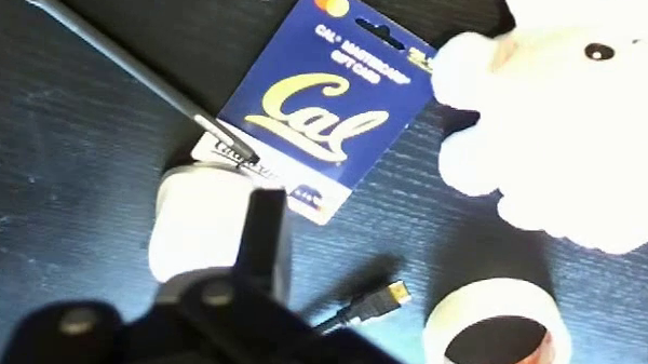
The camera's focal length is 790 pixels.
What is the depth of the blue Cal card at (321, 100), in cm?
45.5
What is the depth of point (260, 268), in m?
0.128
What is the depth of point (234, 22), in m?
0.417
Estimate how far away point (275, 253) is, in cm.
13.2
